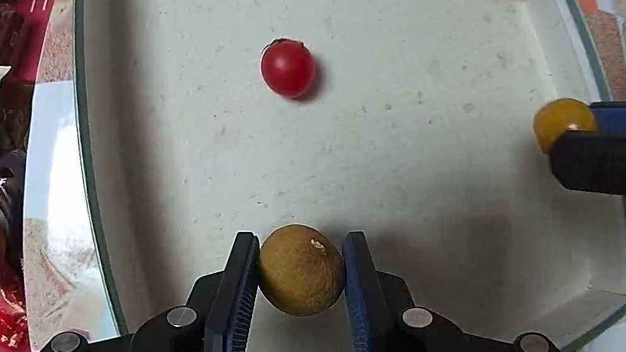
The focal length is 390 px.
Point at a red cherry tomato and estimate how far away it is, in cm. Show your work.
Position in the image: (288, 65)
Opposite edges: (281, 95), (294, 41)
Apparent size = √((294 − 281)² + (95 − 41)²) = 56 px
Actual size ≈ 2.1 cm
Distance = focal length × actual size / apparent size = 390 × 2.1 / 56 = 14.6 cm
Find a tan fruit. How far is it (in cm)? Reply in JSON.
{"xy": [302, 275], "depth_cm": 10.4}
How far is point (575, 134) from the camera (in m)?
0.097
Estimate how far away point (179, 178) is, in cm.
14.6
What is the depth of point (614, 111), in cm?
10.3
